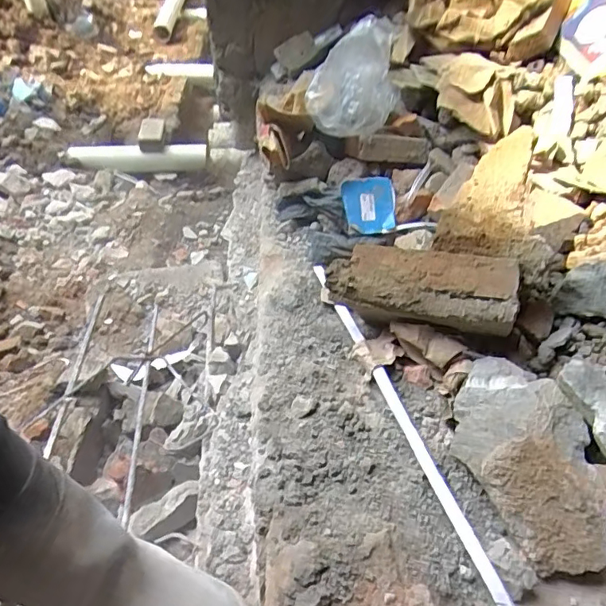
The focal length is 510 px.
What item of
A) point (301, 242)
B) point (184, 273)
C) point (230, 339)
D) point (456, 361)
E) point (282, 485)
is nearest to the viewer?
point (282, 485)

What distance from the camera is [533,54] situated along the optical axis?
861 millimetres

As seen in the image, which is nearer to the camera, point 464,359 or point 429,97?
point 464,359

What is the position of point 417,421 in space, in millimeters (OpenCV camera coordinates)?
(125, 129, 550)

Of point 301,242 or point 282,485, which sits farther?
point 301,242

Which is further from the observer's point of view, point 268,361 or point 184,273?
point 184,273

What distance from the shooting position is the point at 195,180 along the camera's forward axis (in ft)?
7.976

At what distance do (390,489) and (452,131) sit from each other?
60.3 centimetres

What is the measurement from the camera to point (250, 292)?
1094mm

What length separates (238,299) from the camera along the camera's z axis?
1.102m

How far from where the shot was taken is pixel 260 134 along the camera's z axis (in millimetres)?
861

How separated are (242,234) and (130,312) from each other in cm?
53.2

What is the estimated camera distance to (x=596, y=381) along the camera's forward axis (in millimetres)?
491

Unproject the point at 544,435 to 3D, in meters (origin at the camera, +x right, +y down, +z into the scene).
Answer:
(0.229, 0.126, 0.478)

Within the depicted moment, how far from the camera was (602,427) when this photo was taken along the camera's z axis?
18.54 inches

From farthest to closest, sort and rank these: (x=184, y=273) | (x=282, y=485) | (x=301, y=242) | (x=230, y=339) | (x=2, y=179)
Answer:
(x=2, y=179) > (x=184, y=273) > (x=230, y=339) > (x=301, y=242) > (x=282, y=485)

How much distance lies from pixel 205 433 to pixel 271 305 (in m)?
0.313

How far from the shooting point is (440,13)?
867mm

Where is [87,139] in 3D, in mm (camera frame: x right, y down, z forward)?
(-1043, -792, 2528)

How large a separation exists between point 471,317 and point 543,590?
0.872 feet

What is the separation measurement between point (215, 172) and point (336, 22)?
1241 mm

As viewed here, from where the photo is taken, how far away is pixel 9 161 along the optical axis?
7.178ft

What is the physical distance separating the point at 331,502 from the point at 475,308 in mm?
252
